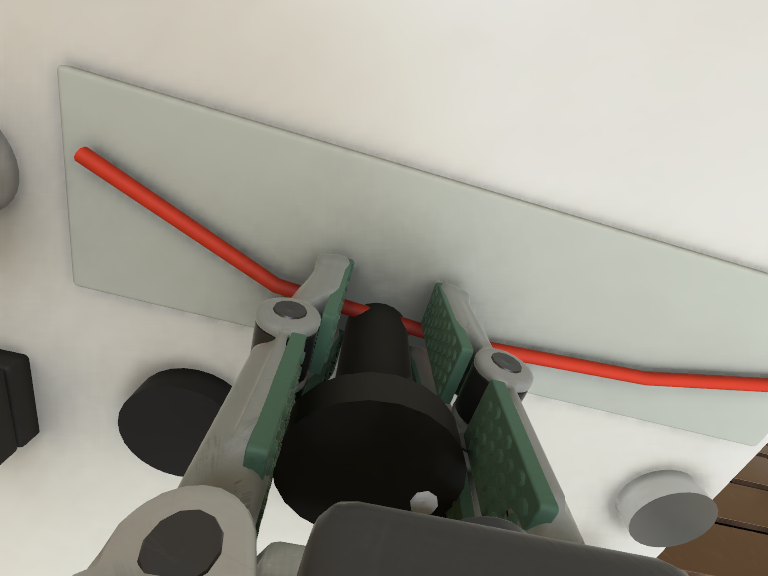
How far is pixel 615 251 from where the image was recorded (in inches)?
5.49

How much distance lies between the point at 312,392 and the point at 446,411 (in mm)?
33

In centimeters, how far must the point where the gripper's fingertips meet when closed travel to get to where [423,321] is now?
2.3

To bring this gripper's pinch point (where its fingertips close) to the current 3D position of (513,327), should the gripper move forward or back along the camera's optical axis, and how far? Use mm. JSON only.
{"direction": "forward", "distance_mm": 19}

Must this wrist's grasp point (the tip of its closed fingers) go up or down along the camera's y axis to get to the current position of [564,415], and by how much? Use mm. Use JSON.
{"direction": "down", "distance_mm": 39}

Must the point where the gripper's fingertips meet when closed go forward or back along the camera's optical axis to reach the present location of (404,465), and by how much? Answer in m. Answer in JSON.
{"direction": "back", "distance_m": 0.045}

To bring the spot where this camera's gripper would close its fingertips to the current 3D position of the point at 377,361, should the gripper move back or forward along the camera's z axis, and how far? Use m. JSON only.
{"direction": "back", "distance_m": 0.021}

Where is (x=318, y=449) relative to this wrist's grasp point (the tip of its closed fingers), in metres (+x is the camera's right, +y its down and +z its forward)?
(-0.013, 0.016, -0.047)

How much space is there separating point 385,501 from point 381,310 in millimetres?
67

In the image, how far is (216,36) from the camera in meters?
0.116

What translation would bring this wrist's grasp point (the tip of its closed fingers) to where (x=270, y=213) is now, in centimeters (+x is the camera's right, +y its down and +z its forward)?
(-3.9, -5.0, 0.0)

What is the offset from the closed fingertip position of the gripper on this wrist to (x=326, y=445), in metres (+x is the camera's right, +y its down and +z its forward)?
(-0.011, 0.014, -0.047)

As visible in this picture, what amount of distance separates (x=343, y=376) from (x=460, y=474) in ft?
0.123

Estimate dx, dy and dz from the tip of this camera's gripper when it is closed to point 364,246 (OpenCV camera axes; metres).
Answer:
(-0.005, -0.038, 0.005)

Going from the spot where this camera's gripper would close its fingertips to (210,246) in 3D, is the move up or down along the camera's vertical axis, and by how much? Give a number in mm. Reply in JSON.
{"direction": "up", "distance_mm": 38}

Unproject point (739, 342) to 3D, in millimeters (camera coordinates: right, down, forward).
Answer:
(150, 23, 156)

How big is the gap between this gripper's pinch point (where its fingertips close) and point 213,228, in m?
0.076

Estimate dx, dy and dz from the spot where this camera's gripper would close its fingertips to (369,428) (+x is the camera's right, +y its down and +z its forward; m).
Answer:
(-0.001, 0.010, -0.050)

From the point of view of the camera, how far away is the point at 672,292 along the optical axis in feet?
0.480

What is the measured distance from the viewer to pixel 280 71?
0.120 m
